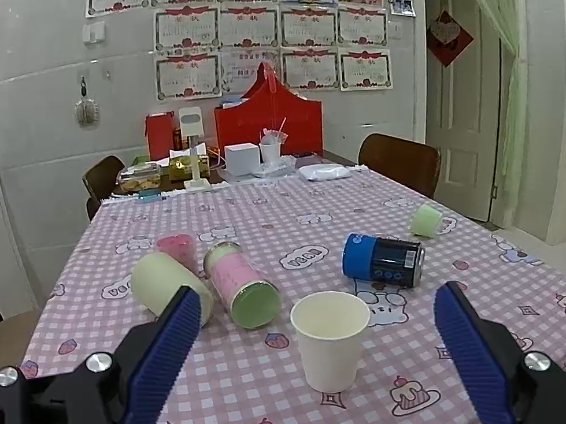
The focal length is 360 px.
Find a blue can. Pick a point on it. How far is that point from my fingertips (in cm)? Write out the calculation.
Where the fingertips would meet: pixel (315, 287), depth ≈ 13.1 cm
Blue can: pixel (369, 257), depth ≈ 49.6 cm
Ahead = object depth - fingertip depth = 49.6 - 13.1 = 36.5 cm
Right of the fingertips ≈ 7.5 cm
Down from the fingertips ≈ 5.5 cm
Straight-line distance = √(ahead² + right² + down²) = √(36.5² + 7.5² + 5.5²) = 37.7 cm
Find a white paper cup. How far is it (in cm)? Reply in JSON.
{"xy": [330, 320], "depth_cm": 34.2}
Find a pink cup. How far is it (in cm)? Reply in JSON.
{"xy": [179, 247], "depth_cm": 50.2}
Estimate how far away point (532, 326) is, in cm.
38.2
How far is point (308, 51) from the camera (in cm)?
151.5
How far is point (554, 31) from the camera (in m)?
1.753
